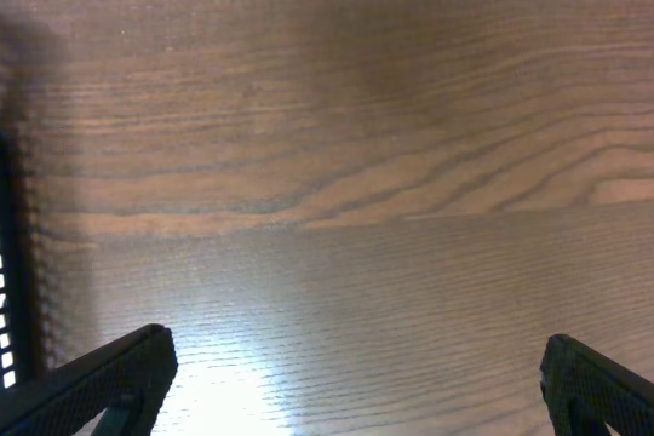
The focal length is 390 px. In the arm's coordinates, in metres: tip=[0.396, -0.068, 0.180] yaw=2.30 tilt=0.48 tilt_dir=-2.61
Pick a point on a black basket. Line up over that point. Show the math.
Black basket: at (1, 350)
Where the gripper would land: (328, 275)
Gap right in the picture ≈ -0.203 m
Gap up in the picture ≈ -0.044 m
Picture right, in the arm's axes = (cos(yaw), sin(yaw)) = (cos(2.30), sin(2.30)) = (-0.666, 0.746)
Picture up, in the arm's axes = (-sin(yaw), cos(yaw)) = (-0.746, -0.666)
Move = gap right × picture right + gap up × picture up = -0.203 × (-0.666, 0.746) + (-0.044) × (-0.746, -0.666) = (0.168, -0.122) m
Target = tip + move = (0.396, -0.068) + (0.168, -0.122) = (0.564, -0.190) m
Distance to move = √(0.168² + (-0.122)²) = 0.208 m
Lined up already (within 0.02 m)? 0.208 ≥ 0.02, so no
